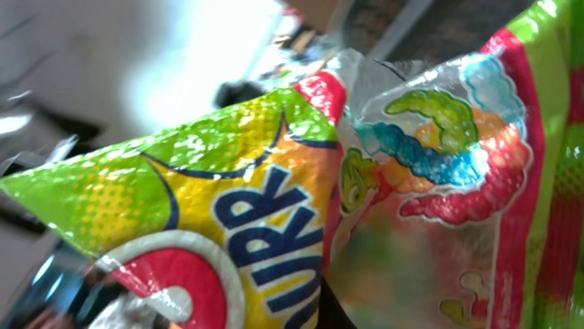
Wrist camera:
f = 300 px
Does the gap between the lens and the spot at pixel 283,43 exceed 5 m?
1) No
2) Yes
1)

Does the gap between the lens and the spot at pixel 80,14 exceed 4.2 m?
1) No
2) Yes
1)

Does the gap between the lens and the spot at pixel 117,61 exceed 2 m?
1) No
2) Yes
2)

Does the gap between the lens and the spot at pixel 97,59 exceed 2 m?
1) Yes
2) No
1)

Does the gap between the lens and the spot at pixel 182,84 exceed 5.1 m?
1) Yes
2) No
2)

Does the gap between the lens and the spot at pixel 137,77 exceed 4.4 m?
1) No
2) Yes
1)

